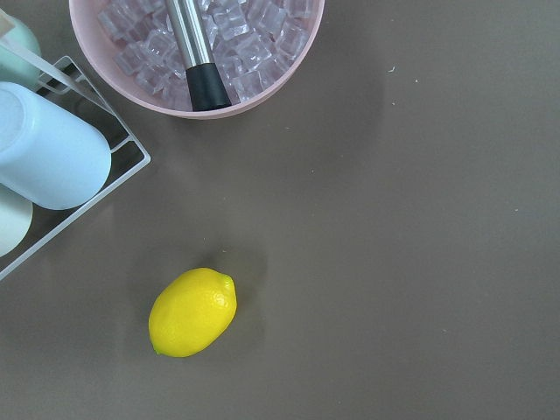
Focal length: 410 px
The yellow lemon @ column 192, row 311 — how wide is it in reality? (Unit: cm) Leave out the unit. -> 6.3
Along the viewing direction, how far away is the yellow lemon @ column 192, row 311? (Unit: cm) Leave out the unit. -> 34.2
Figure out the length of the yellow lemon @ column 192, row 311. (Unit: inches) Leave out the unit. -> 3.5
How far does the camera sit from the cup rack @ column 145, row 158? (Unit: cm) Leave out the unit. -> 39.2
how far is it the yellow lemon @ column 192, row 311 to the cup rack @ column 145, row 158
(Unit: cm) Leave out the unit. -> 15.5
